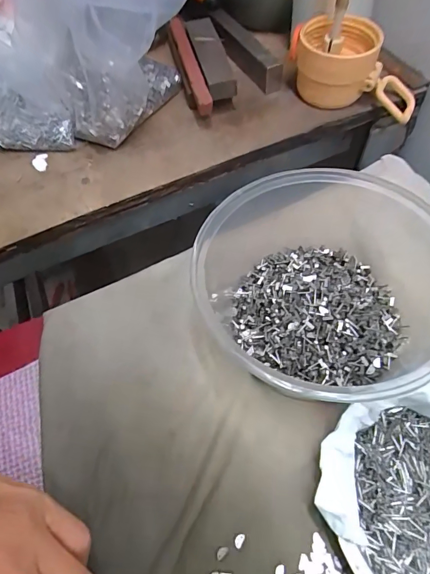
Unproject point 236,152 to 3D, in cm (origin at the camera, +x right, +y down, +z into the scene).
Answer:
(1.8, -10.9, 31.8)

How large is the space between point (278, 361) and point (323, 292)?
51 mm

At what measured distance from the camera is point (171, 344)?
0.26 metres

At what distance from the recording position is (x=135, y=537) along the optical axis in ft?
0.66

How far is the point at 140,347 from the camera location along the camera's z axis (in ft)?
0.88

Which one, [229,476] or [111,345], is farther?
[111,345]

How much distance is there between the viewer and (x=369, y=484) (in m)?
0.21

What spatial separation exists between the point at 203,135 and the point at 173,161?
0.04 meters

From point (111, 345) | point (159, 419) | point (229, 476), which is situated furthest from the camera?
point (111, 345)

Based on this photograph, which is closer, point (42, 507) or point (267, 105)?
point (42, 507)

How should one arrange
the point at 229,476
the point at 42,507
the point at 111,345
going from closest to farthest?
the point at 42,507 < the point at 229,476 < the point at 111,345

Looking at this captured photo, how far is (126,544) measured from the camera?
7.88 inches

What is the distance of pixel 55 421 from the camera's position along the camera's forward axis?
24.8 centimetres

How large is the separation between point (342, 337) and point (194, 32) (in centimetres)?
31.8

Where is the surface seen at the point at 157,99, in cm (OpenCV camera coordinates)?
(-5.2, -16.8, 34.7)

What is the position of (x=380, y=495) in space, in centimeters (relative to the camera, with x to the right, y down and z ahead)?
(8.6, 10.8, 20.4)

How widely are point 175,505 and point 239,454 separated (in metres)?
0.04

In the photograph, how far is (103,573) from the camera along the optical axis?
0.637 ft

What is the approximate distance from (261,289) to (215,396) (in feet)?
0.24

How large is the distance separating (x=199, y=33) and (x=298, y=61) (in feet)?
0.34

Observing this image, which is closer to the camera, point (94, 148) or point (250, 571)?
point (250, 571)

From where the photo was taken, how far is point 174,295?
28.6 cm

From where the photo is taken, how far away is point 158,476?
219 millimetres
